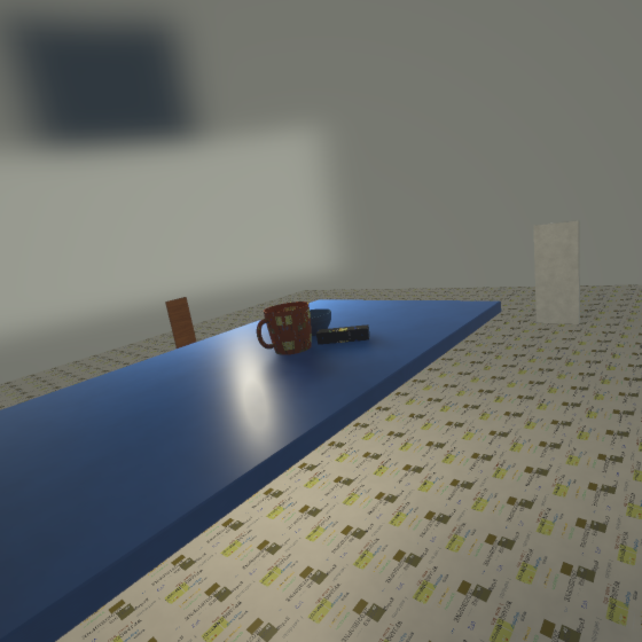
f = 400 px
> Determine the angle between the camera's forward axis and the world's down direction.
77°
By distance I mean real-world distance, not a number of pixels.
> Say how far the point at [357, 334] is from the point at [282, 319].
16.0 centimetres
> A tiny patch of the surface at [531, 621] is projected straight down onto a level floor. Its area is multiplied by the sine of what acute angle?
90°
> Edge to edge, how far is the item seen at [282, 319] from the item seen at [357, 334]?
1.0 centimetres
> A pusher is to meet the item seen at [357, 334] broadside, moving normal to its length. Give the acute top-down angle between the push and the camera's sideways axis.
78°
